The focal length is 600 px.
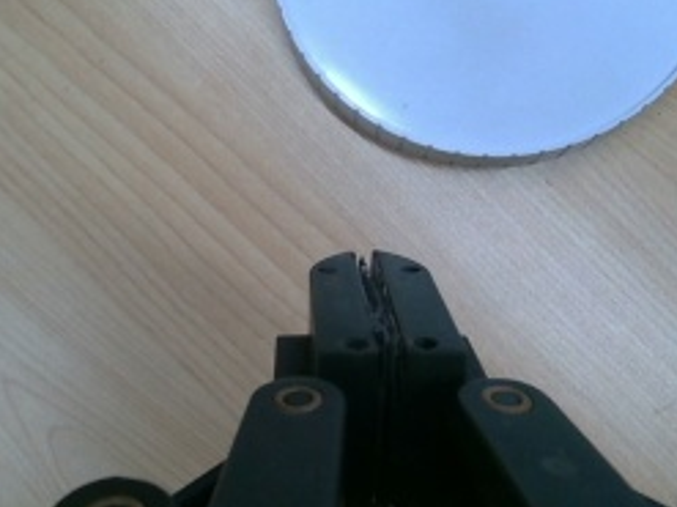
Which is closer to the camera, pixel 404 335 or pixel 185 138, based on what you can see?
pixel 404 335

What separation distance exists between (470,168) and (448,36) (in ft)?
0.162

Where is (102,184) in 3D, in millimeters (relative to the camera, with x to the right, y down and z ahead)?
(-96, -28, 239)

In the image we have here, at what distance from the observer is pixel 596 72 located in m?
0.221

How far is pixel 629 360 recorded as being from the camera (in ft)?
0.739

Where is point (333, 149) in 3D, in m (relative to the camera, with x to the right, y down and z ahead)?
(-0.002, -0.041, 0.235)

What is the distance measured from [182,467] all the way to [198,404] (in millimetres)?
26

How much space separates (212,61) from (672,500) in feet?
0.797

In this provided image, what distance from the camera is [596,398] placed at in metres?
0.225

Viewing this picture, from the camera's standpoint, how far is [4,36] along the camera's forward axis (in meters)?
0.245

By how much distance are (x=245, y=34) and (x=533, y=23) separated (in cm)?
11.0

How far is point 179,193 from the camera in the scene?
0.777 ft

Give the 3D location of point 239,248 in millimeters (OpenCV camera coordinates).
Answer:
(-39, -2, 234)

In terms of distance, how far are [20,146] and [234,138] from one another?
0.295 feet

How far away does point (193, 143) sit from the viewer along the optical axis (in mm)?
238

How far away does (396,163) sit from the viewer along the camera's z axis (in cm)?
23.4

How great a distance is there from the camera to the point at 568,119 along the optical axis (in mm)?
220

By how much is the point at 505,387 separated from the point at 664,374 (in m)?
0.181

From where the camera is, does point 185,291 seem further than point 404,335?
Yes

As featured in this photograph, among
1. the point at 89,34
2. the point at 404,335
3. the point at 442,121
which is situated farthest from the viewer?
the point at 89,34

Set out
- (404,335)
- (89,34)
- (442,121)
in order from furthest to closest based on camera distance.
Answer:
(89,34) > (442,121) > (404,335)

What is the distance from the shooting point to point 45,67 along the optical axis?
0.797 feet
